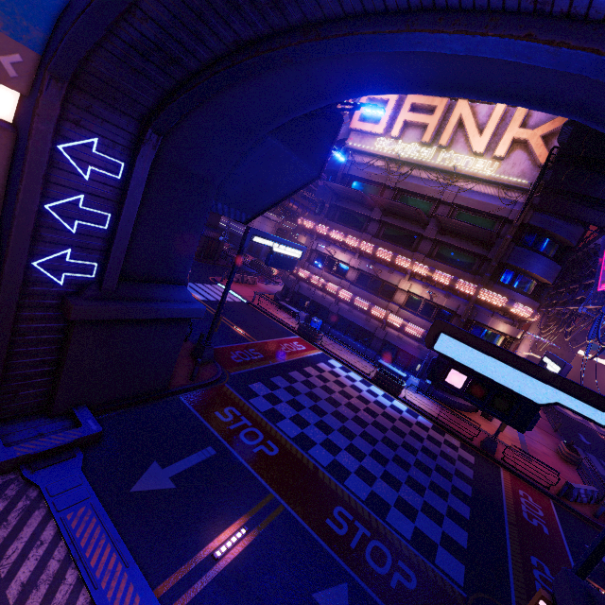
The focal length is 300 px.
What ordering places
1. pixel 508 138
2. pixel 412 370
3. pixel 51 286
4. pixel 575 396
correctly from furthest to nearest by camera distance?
pixel 412 370 > pixel 508 138 > pixel 51 286 > pixel 575 396

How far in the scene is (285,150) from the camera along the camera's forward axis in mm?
11891

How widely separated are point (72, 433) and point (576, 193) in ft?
81.8

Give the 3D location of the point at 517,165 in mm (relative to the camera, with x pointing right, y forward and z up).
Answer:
(14941, 21016, 9490)

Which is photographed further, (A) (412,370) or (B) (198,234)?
(A) (412,370)

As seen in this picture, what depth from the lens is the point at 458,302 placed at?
23.6 meters

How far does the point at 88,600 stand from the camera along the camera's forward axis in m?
5.96

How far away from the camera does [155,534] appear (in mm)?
7512

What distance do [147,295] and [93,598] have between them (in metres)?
7.33

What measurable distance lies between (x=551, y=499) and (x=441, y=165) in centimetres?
2295

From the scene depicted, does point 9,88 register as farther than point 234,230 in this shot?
No

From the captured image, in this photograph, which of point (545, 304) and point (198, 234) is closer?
point (198, 234)

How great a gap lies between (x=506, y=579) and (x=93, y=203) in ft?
58.2

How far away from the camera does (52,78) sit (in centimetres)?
601

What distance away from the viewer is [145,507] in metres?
8.02

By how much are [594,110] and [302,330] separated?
2244 cm

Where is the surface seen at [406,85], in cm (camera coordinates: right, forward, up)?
(239, 693, 497)

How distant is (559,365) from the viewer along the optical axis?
1442cm

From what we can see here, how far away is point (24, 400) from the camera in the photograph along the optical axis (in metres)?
8.62

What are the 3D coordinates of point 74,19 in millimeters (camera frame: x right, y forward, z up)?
(-3965, 5254, 4917)

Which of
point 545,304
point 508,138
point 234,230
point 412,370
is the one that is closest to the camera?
point 508,138

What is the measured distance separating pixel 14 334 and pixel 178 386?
6246mm

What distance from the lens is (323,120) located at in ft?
41.9
